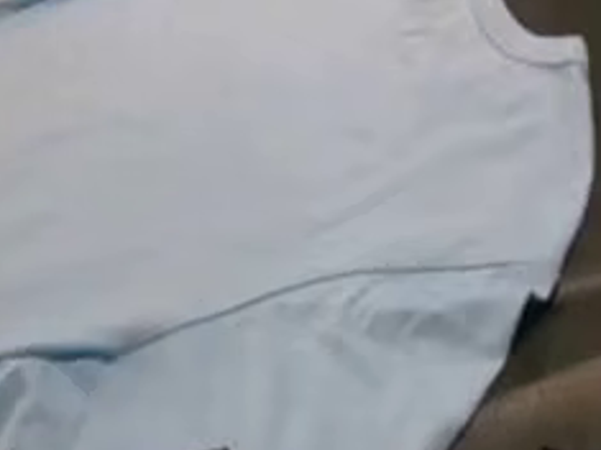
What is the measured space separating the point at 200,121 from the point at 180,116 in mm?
14

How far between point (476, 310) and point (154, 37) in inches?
11.74

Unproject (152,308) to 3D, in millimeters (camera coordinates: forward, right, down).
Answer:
(335, -58, 33)

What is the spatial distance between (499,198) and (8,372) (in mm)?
196

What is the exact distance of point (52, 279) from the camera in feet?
1.20

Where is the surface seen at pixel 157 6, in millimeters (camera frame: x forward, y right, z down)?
(540, -89, -136)

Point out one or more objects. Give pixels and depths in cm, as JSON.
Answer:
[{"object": "sleeve", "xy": [269, 397], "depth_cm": 28.8}]

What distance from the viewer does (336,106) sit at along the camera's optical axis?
0.41 meters

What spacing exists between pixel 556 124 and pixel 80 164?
0.23 m

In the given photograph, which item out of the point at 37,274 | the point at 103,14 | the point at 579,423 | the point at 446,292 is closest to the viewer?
the point at 579,423

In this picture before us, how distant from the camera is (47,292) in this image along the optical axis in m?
0.36

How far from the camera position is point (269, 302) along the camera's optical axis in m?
0.32

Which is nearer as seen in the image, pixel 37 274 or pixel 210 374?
pixel 210 374

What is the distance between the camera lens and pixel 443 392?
27.0cm

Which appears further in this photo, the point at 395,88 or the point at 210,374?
the point at 395,88

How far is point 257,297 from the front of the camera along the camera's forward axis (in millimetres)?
326

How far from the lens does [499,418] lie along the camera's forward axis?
0.864 feet

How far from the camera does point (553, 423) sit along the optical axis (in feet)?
0.84
